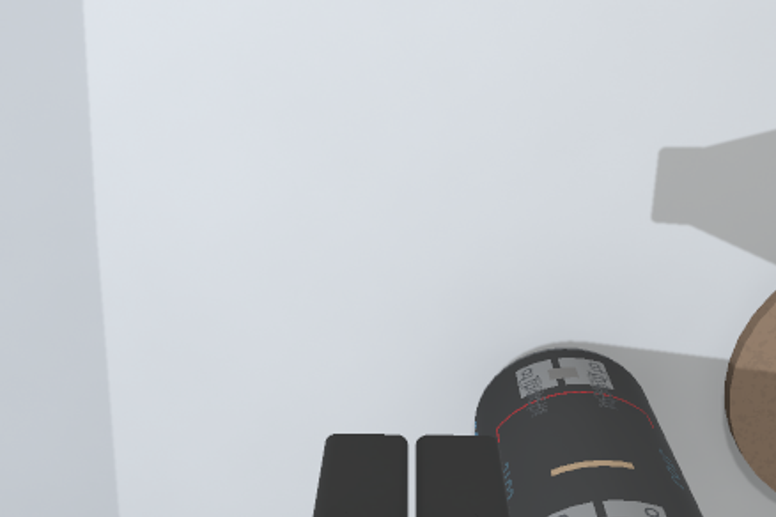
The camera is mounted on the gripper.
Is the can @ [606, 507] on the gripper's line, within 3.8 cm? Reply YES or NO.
NO.

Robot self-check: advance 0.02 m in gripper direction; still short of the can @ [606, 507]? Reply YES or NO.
YES.

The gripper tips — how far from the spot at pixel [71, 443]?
The Euclidean distance from the gripper fingertips to the spot at pixel [71, 443] is 18.9 cm.

